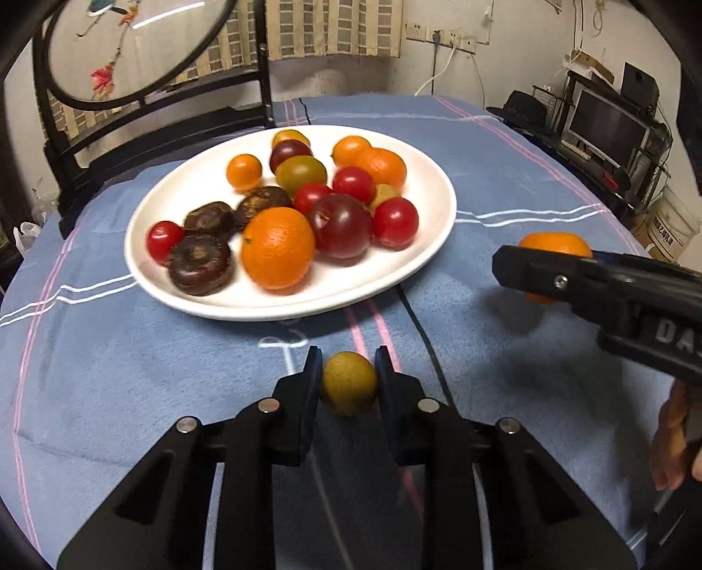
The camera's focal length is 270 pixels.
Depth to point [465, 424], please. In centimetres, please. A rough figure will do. 7
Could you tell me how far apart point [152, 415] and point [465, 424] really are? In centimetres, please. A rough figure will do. 15
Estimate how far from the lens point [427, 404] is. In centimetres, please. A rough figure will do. 8
